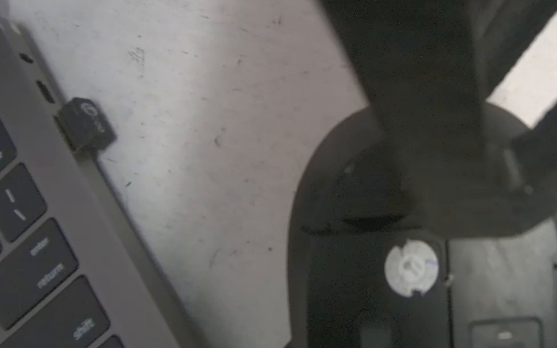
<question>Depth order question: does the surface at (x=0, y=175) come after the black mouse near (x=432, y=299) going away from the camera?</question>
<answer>yep</answer>
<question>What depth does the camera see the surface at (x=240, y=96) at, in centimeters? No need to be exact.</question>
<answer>~12 cm</answer>
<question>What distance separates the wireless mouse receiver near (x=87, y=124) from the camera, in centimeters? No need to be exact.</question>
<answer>~14 cm</answer>
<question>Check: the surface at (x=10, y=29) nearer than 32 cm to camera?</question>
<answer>yep</answer>
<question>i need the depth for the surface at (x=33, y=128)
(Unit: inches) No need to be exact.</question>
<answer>~6 in</answer>
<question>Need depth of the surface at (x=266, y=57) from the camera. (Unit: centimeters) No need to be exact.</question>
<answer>~12 cm</answer>
